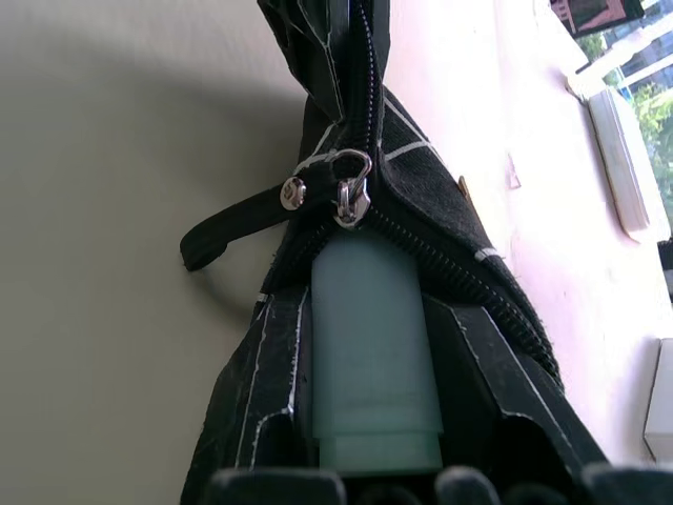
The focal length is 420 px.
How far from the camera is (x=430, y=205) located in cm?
8.5

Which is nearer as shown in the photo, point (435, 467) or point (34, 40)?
point (435, 467)

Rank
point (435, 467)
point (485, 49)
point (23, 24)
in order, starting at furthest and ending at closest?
point (485, 49), point (23, 24), point (435, 467)

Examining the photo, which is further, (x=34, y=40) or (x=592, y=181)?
(x=592, y=181)

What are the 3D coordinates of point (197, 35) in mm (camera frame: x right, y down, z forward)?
(-53, -86, 164)

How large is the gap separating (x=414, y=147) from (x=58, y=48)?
11.9 cm

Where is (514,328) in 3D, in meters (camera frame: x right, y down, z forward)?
(0.034, 0.014, 0.076)

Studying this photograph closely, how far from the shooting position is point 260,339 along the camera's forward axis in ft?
0.221

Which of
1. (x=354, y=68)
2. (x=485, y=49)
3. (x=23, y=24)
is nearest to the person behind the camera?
(x=354, y=68)

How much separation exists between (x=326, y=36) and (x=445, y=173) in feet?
0.133

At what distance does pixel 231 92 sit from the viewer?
166 millimetres

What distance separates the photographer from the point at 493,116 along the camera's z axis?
0.331 m

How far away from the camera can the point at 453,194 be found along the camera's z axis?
0.094 meters

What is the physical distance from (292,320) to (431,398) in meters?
0.026

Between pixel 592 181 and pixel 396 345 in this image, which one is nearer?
pixel 396 345

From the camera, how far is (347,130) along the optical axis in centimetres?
8.8

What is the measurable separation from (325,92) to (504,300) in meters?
0.058

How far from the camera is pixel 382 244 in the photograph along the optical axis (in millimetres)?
83

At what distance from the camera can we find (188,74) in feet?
0.515

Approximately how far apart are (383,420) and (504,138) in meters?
0.319

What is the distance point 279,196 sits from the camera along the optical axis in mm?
90

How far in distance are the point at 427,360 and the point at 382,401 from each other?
0.037 ft

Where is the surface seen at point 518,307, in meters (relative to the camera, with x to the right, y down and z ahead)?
(0.035, 0.011, 0.078)
